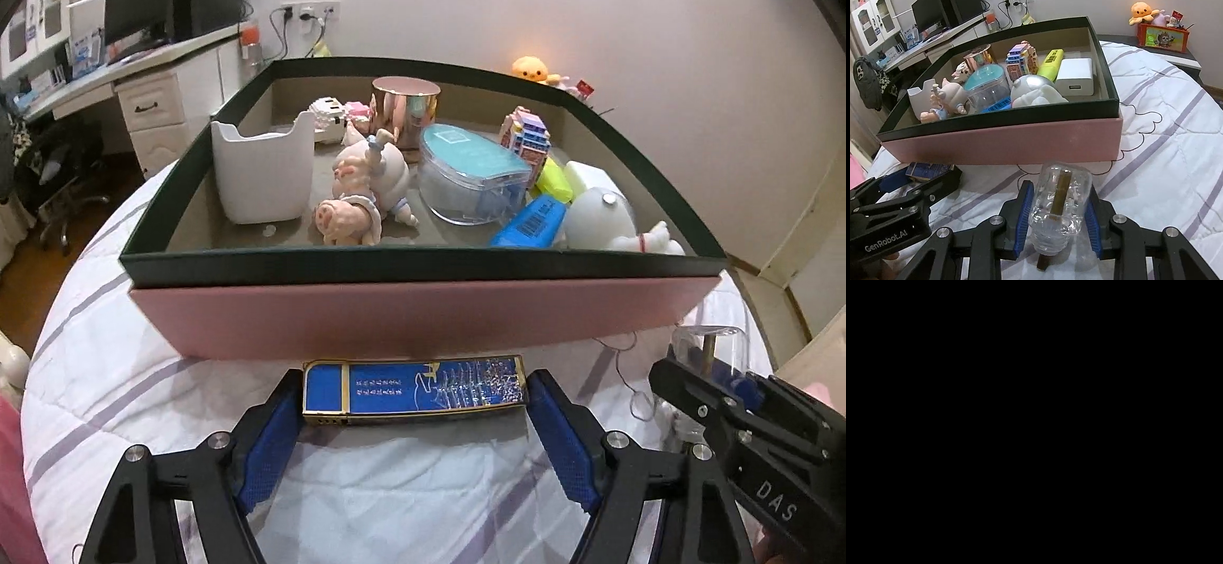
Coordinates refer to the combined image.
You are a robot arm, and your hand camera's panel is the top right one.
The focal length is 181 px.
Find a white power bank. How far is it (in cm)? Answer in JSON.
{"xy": [1075, 76], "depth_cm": 17.8}
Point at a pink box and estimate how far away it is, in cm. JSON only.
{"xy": [1001, 142], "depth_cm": 12.9}
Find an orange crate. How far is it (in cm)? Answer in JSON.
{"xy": [1163, 35], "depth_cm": 80.8}
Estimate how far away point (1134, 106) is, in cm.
17.0
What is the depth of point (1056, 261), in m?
0.098
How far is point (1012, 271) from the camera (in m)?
0.097
